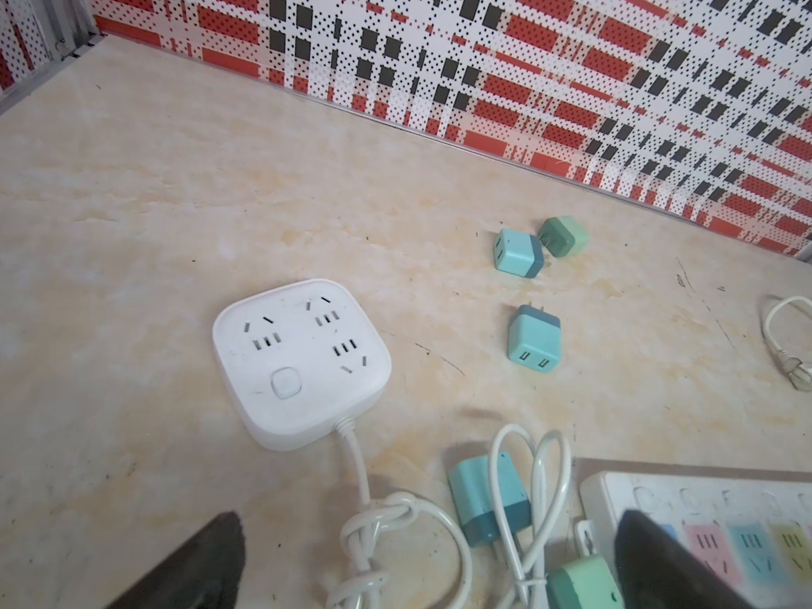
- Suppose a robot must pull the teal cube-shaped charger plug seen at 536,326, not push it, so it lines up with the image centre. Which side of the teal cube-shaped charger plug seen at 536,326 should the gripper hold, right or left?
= left
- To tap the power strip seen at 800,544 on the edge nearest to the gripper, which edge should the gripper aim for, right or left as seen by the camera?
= left
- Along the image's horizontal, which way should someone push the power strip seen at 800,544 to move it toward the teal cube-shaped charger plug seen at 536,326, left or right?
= left
